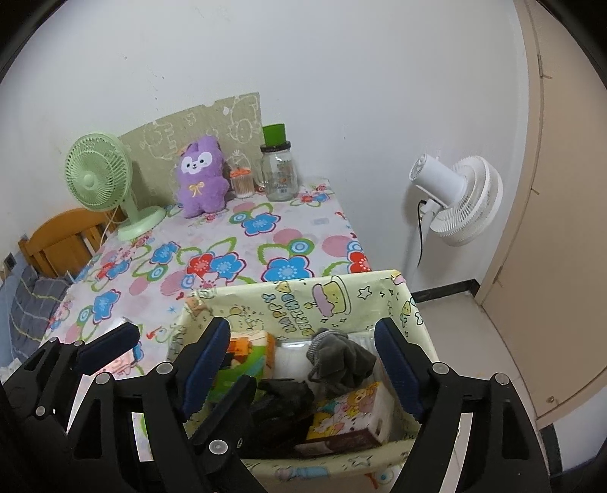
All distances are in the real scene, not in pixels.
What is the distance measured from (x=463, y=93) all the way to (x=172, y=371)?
3.007ft

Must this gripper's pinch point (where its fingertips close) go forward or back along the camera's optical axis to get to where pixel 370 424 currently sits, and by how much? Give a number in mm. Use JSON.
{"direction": "back", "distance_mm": 20}

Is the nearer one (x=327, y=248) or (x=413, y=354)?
(x=413, y=354)

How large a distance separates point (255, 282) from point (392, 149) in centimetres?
57.7

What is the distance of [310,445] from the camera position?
127 mm

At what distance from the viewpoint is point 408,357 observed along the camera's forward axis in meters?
0.076

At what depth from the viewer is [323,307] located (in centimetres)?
20.8

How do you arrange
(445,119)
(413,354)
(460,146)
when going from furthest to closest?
(460,146) → (445,119) → (413,354)

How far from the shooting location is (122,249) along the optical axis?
0.479 metres

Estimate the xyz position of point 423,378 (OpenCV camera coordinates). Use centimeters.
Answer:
(4.2, 4.0, 6.4)

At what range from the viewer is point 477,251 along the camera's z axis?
0.923 m

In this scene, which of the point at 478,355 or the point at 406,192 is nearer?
the point at 406,192

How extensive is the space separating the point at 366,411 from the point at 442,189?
1.935 feet

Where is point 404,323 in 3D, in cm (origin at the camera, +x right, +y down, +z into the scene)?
(8.1, 5.0, 16.6)

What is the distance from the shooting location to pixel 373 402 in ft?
0.414

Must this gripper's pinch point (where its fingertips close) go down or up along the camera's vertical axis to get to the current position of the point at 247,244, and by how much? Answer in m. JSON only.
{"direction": "up", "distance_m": 0.064}

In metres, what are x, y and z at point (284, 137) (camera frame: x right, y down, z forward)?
(-0.038, -0.275, 0.472)

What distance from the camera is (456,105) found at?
1.664 feet

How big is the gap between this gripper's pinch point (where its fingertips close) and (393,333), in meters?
0.054

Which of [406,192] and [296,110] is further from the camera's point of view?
[406,192]

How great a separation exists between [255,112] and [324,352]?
0.608 m

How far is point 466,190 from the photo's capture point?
0.490m

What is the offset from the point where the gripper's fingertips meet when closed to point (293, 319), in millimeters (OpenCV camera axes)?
(-8, 19, 87)

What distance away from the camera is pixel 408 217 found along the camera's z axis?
77.2 cm

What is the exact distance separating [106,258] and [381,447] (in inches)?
26.58

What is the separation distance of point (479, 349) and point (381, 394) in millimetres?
1164

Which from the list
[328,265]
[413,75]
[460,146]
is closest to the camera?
[328,265]
